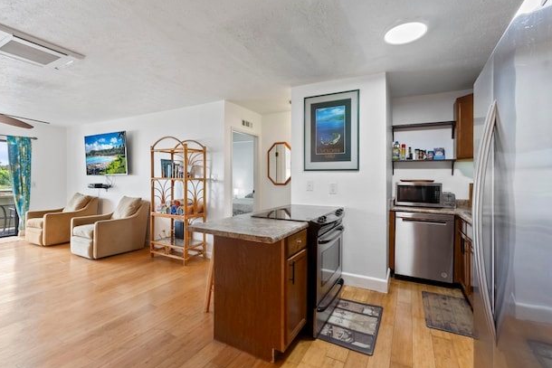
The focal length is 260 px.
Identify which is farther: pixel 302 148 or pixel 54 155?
pixel 54 155

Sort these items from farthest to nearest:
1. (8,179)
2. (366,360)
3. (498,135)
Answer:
(8,179)
(366,360)
(498,135)

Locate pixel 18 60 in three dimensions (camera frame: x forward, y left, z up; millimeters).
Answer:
(2430, 2432, 1172)

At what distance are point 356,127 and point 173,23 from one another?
2.01 m

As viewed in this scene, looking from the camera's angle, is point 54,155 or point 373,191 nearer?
point 373,191

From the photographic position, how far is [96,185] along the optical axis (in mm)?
5269

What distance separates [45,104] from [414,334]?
5.62m

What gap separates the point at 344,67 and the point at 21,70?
3.39m

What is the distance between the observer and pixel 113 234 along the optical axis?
13.3 feet

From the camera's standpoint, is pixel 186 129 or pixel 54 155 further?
pixel 54 155

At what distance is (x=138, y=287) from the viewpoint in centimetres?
292

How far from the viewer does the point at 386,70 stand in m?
2.71

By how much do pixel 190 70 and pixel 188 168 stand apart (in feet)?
5.86

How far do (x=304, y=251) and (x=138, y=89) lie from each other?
2965 millimetres

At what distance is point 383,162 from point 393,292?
1.42 m

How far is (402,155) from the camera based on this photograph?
347 centimetres

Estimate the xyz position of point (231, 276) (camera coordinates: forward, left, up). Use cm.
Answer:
(186, 32, -66)

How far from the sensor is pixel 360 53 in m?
2.33

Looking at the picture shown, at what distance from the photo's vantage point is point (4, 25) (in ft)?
6.15

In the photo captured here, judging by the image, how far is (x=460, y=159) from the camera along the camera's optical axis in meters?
3.16

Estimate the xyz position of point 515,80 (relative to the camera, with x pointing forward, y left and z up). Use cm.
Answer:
(82, -77, 33)

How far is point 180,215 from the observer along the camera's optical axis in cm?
382

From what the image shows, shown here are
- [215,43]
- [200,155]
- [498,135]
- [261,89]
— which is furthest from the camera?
[200,155]
